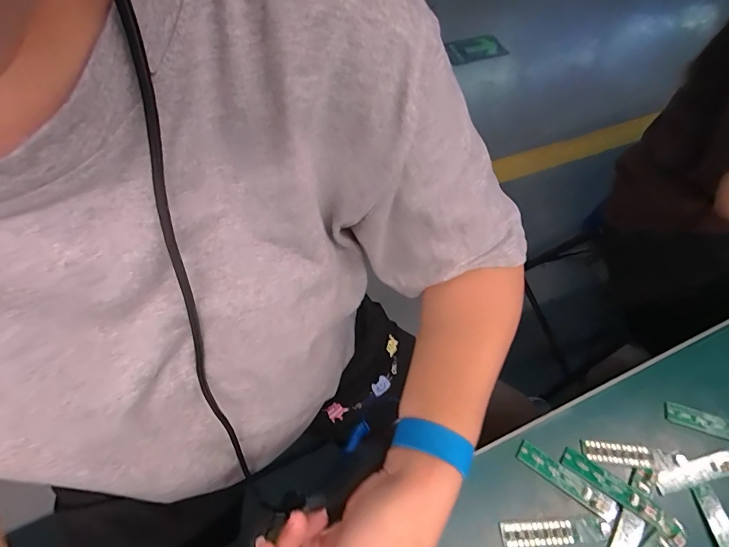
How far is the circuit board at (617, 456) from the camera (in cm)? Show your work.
Edge pixels: (580, 449), (653, 458)
Actual size: about 6.5 cm
Size in pixels = sqrt((653 - 580)^2 + (458 - 449)^2) = 74 px
Focal length: about 410 px
Depth = focal length * actual size / size in pixels = 410 * 6.5 / 74 = 36.0 cm
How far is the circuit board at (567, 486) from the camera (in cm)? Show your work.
Edge pixels: (519, 447), (616, 516)
Actual size: about 10.1 cm
Size in pixels = sqrt((616 - 519)^2 + (516 - 447)^2) = 119 px
Depth = focal length * actual size / size in pixels = 410 * 10.1 / 119 = 34.8 cm
